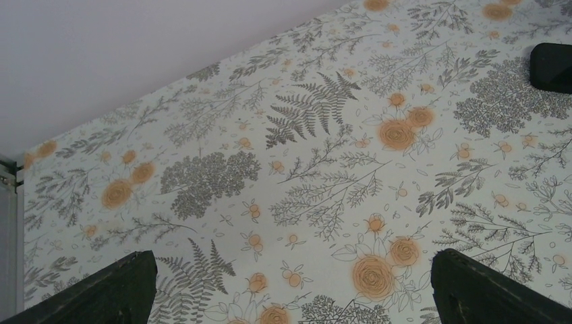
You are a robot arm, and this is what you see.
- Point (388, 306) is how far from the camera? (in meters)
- Maybe 0.273 m.
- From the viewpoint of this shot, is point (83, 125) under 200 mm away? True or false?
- false
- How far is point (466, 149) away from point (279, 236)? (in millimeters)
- Straight line: 239 mm.
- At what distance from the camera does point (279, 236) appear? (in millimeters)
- I'd say 320 mm.
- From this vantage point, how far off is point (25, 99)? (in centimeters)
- Roughly 39.6 cm from the viewpoint.
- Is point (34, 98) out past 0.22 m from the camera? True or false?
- true
